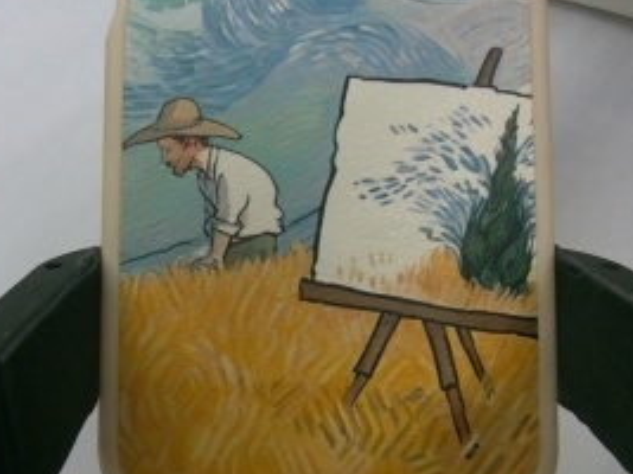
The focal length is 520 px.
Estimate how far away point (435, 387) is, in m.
0.081
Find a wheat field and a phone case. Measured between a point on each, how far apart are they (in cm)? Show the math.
Wheat field: pixel (247, 444), depth ~ 8.1 cm
Phone case: pixel (330, 323), depth ~ 8.1 cm
Difference across the image ~ 2.3 cm
Depth difference = 8.1 - 8.1 = 0.0 cm
Distance = sqrt(difference across the image**2 + depth difference**2) = sqrt(2.3**2 + 0.0**2) = 2.3 cm
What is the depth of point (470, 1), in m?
0.085
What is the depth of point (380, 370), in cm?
8.1
